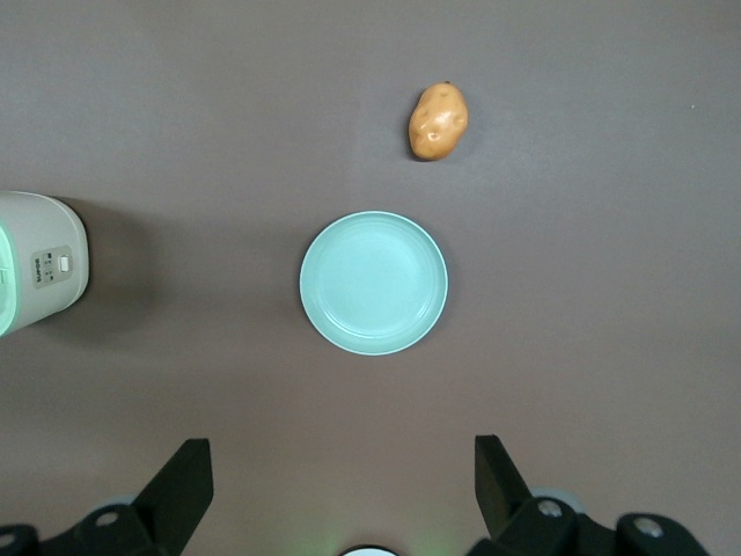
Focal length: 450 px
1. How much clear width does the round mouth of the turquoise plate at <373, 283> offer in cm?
18.3 cm.
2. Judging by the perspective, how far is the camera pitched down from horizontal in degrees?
78°.
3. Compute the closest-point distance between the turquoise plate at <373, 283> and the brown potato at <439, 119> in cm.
7.8 cm.
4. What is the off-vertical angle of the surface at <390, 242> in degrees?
88°.
